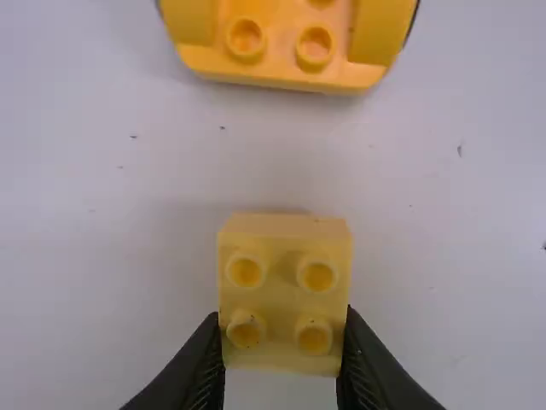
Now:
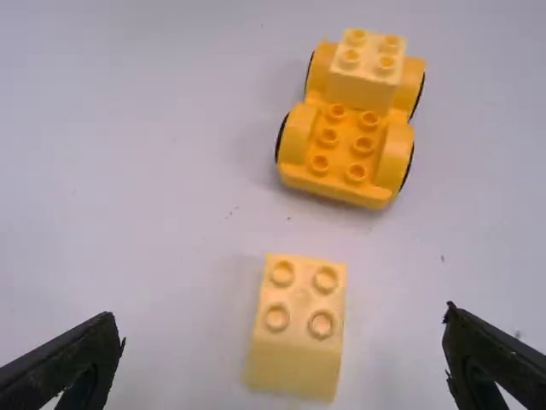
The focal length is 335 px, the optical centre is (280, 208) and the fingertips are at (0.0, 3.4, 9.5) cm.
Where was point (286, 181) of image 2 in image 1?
[200, 74]
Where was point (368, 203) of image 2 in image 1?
[347, 92]
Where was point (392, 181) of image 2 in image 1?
[384, 46]
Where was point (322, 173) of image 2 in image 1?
[254, 58]
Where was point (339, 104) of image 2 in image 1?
out of view
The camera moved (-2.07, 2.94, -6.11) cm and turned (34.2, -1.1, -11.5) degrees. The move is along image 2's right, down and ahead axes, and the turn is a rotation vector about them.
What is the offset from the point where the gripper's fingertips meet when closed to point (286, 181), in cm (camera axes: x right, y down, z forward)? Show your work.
Match in image 1: (200, 74)
Lens distortion: small
Without the rotation = (200, 74) rotated by (-34.2, 1.1, 11.5) degrees = (218, 269)
Parallax in y = 269 - 181 = 88 px
Pixels from centre = 269 - 208 = 61 px
Depth = (focal length * move down - pixels from centre * move ahead) / parallax = (335 * 2.94 - 61 * (-6.11)) / 88 = (984.9 - (-372.71)) / 88 = 1357.61 / 88 = 15.4 cm
Right of the camera = (x - centre x) * depth / focal length = (286 - 280) * 15.4 / 335 = 0.3 cm
Down from the camera = (y - centre y) * depth / focal length = (181 - 208) * 15.4 / 335 = -1.2 cm
From the fingertips = (right, down, depth) - fingertips = (0.3, -1.2, 15.4) - (0.0, 3.4, 9.5) = (0.3, -4.6, 5.9) cm
Is that point where the fingertips would close? no
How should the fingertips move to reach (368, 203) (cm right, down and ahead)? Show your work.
Match in image 1: (347, 92)
Lens distortion: small
Without the rotation = (347, 92) rotated by (-34.2, 1.1, 11.5) degrees = (354, 314)
Parallax in y = 314 - 203 = 111 px
Pixels from centre = 314 - 208 = 106 px
Depth = (focal length * move down - pixels from centre * move ahead) / parallax = (335 * 2.94 - 106 * (-6.11)) / 111 = (984.9 - (-647.66)) / 111 = 1632.56 / 111 = 14.7 cm
Right of the camera = (x - centre x) * depth / focal length = (368 - 280) * 14.7 / 335 = 3.9 cm
Down from the camera = (y - centre y) * depth / focal length = (203 - 208) * 14.7 / 335 = -0.2 cm
From the fingertips = (right, down, depth) - fingertips = (3.9, -0.2, 14.7) - (0.0, 3.4, 9.5) = (3.9, -3.6, 5.2) cm
Is that point where the fingertips would close? no
